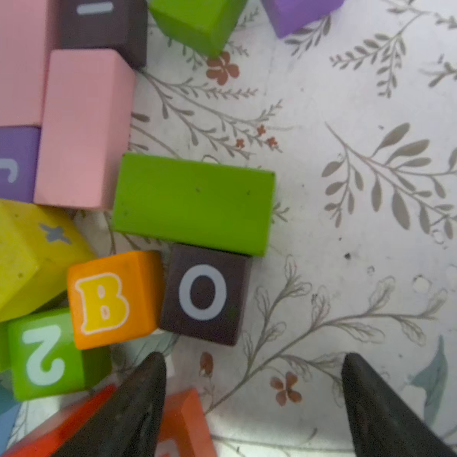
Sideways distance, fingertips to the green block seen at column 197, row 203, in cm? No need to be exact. I'd say 2 centimeters to the left.
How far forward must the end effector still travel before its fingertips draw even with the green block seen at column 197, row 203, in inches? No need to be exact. About 1 inch.
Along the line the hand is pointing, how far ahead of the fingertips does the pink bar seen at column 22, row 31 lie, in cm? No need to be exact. 7 centimeters ahead.
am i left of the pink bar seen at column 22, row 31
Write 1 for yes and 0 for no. 0
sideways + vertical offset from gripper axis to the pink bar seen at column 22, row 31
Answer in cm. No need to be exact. Go 10 centimeters to the left and 11 centimeters up.
